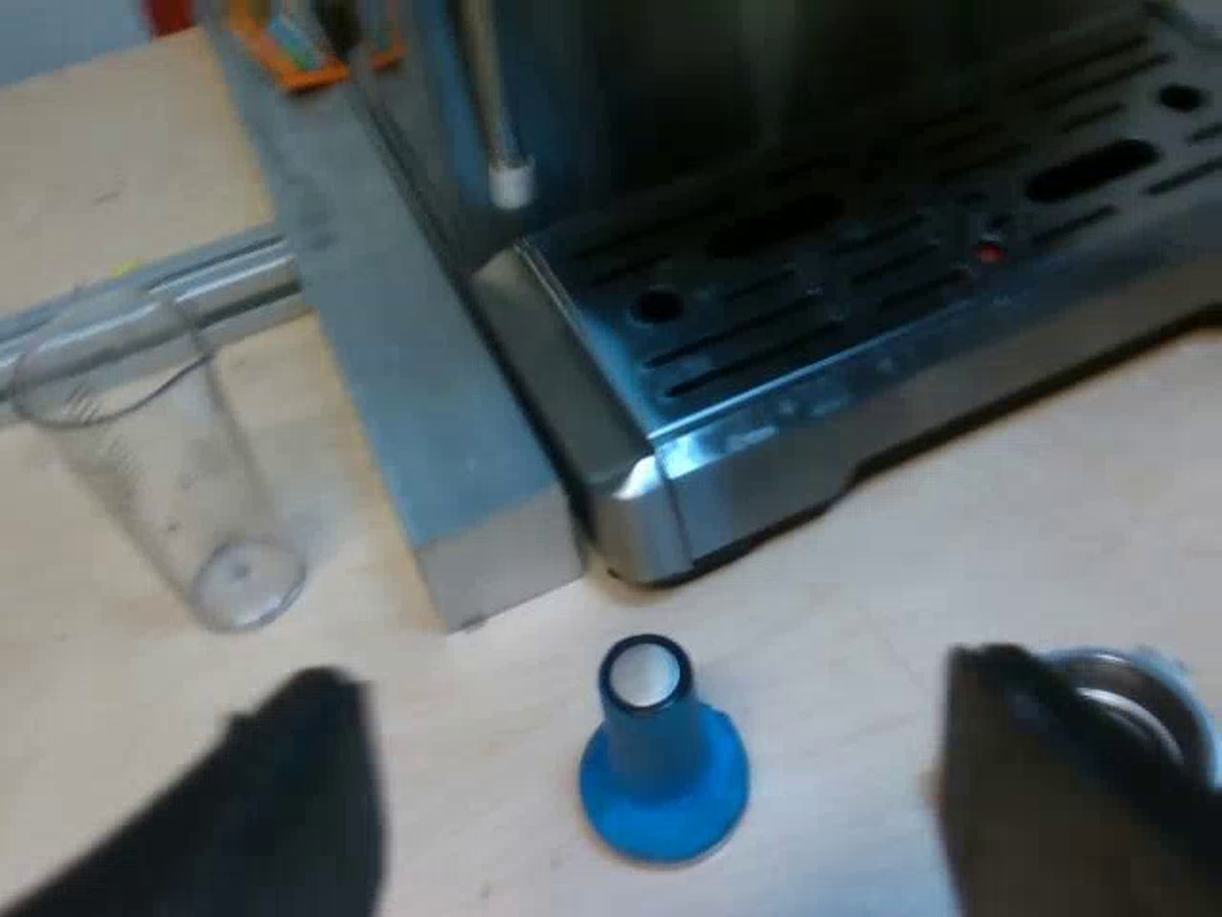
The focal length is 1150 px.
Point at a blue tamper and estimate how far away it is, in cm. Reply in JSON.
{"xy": [661, 753], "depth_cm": 30.4}
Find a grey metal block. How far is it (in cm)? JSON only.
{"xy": [411, 419], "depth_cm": 38.8}
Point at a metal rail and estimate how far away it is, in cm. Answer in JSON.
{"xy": [212, 277], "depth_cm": 48.5}
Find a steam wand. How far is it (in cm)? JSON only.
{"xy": [491, 117], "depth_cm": 38.9}
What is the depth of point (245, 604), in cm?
39.3
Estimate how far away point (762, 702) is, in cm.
36.3
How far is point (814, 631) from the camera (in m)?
0.377
